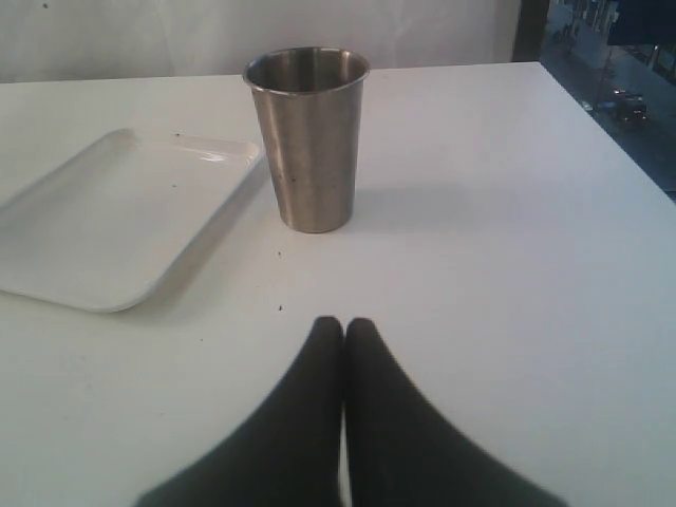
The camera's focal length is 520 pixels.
Would point [124, 247] be farther from the viewpoint than point [118, 452]?
1) Yes
2) No
1) Yes
I want to know how far point [93, 333] is from the camera.
1) 16.0 cm
2) 33.5 cm
2) 33.5 cm
Give the depth of point [664, 276] relative to the camera.
1) 36.2 cm
2) 57.7 cm
1) 36.2 cm
please estimate depth for point [363, 64]
1) 19.8 cm
2) 36.4 cm
2) 36.4 cm
So how far away from us is point [429, 42] in this picture?
1) 39.4 cm
2) 71.0 cm
2) 71.0 cm
What's the depth of point [522, 147] in this frame?
1) 74.6 cm
2) 52.4 cm
2) 52.4 cm
I want to know how far point [363, 64] is from point [664, 276].
1) 16.0 cm
2) 25.4 cm
2) 25.4 cm
